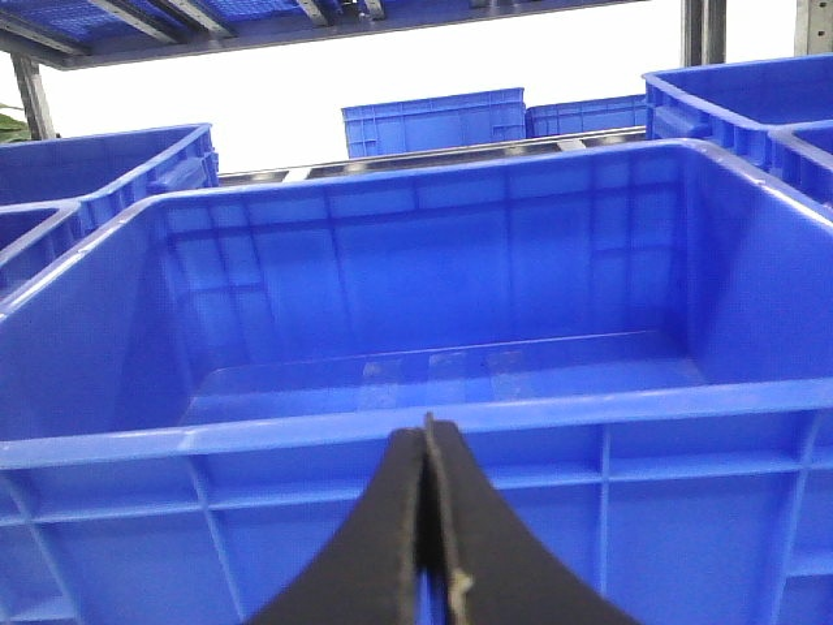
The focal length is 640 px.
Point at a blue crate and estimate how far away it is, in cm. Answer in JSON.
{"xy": [490, 116], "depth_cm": 142.2}
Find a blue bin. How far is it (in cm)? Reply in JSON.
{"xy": [212, 370], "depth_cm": 54.7}
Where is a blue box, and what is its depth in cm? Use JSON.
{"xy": [76, 168], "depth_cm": 81.6}
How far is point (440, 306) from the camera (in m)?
0.524
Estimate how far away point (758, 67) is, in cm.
73.8
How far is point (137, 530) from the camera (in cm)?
22.8
